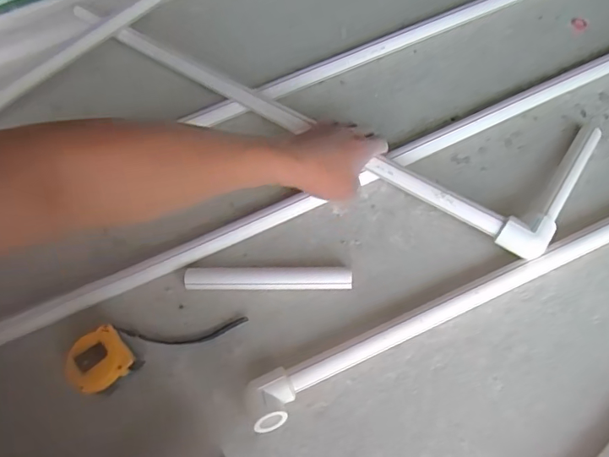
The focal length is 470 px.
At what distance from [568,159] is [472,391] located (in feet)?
1.028

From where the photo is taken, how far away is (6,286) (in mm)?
598

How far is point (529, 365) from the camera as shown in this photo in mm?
512

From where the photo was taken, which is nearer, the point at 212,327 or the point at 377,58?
the point at 212,327

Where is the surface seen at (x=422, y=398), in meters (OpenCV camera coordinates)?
(0.125, 0.180, 0.505)

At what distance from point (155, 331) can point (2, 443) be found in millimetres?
197

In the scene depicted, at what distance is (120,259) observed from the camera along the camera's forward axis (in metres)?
0.623

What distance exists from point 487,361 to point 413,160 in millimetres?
260

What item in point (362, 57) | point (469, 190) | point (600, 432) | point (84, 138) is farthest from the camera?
point (362, 57)

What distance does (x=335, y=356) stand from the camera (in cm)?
50.2

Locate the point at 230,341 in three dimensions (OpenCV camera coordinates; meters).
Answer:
(-0.086, 0.130, 0.546)

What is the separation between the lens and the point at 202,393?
52.5 centimetres

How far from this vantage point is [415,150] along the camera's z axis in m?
0.615

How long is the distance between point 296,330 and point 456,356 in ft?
0.586

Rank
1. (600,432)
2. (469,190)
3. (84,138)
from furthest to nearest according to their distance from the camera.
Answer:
(469,190)
(600,432)
(84,138)

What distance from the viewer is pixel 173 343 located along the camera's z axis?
547 mm

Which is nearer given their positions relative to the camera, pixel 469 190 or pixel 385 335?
pixel 385 335

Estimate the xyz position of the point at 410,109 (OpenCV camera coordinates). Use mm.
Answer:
(155, -175, 698)

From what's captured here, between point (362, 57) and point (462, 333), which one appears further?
point (362, 57)

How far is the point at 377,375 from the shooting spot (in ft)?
1.696

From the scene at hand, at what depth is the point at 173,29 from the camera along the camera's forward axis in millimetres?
794

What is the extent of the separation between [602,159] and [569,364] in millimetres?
271

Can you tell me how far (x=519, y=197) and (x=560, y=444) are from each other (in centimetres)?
27.6
